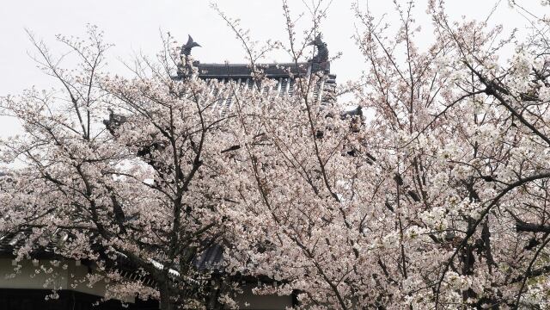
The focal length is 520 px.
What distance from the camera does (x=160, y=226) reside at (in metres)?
10.2

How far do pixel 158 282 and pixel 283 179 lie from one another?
280 cm

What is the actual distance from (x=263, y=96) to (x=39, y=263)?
5.44 meters

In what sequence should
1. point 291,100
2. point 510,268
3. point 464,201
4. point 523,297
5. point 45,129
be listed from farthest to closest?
point 291,100 → point 45,129 → point 510,268 → point 523,297 → point 464,201

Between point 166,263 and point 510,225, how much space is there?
5178mm

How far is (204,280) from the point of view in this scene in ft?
31.2

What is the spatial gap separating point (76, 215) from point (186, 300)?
2.55 metres

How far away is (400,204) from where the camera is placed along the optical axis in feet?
21.0

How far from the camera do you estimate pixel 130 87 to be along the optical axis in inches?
360

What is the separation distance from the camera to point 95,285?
35.9ft

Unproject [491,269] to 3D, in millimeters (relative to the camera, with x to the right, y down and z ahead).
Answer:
(2684, 1425, 6434)

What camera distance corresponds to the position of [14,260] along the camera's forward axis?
31.7 feet

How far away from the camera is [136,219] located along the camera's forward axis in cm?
1125

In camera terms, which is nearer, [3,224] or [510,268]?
[510,268]

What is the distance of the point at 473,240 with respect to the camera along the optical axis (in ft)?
20.0

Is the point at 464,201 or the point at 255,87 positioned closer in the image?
the point at 464,201

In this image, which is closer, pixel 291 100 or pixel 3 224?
pixel 3 224

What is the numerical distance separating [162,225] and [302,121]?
13.1 ft

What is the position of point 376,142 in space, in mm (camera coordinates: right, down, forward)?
(1617, -198, 8227)

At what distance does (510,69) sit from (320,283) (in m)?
3.93

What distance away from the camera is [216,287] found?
29.5 feet

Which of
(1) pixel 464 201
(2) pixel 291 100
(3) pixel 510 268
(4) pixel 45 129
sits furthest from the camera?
(2) pixel 291 100

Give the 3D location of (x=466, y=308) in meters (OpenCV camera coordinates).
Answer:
(1.80, 1.44, 4.88)
